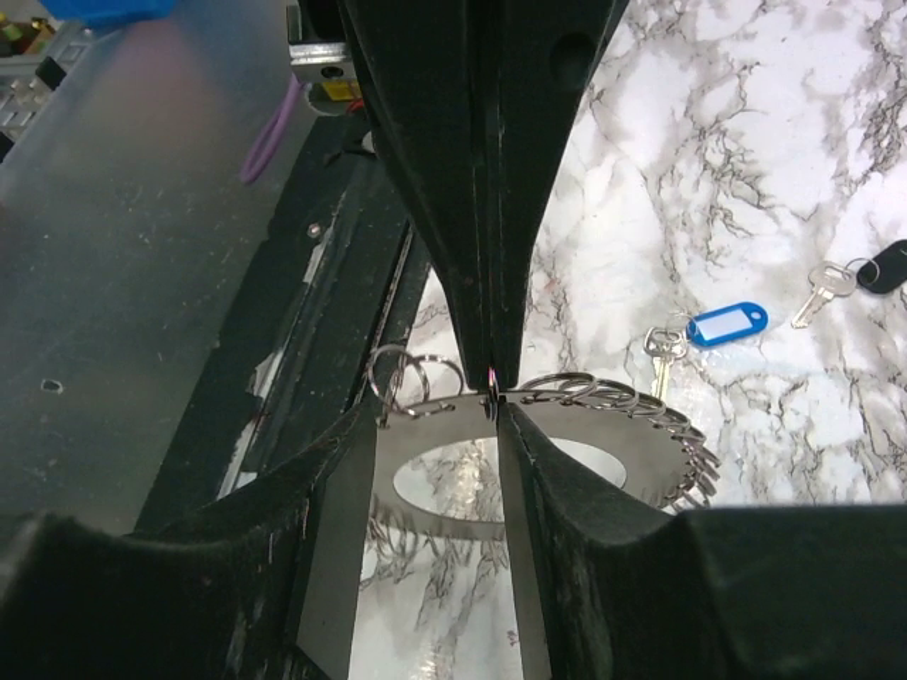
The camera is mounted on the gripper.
Question: Is it the black-tagged key seen at column 880, row 279 or the blue tag that is farther from the gripper's fingertips?
Answer: The black-tagged key.

Question: quick one: gripper goes right, does it move away from the small key seen at column 832, row 282?
Answer: No.

Question: Moving 110 millimetres along the pointing direction, do the gripper's fingertips overshoot the small key seen at column 832, row 282?
Answer: No.

